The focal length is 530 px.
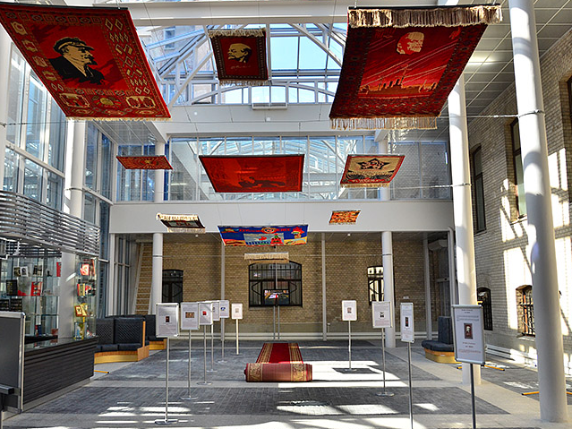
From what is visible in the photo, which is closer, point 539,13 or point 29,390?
point 29,390

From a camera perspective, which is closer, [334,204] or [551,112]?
[551,112]

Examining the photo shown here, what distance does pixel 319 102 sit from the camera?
21.1 metres

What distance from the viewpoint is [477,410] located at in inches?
332

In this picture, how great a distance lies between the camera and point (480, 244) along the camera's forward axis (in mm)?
17619

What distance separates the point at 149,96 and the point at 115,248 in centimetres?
1251

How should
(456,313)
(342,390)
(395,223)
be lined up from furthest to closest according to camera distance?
(395,223) > (342,390) > (456,313)

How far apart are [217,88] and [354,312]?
448 inches

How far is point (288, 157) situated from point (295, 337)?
13116 millimetres

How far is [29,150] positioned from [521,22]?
1119 cm

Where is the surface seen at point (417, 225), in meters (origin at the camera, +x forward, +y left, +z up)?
(19.31, -4.71, -0.39)

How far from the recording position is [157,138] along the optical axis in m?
19.7

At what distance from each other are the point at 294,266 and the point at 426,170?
6.84m

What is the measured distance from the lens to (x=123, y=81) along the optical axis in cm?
775

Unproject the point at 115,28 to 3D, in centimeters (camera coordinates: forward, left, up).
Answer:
(647, 208, 227)

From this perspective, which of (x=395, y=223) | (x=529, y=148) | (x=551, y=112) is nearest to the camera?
(x=529, y=148)

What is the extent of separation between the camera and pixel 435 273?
23.3 m

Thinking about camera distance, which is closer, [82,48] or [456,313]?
[456,313]

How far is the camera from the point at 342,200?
1944 cm

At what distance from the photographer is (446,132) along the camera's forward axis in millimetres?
20226

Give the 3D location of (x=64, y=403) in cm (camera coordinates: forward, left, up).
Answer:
(898, 377, -322)

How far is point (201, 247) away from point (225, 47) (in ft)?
48.0

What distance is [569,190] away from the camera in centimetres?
1224
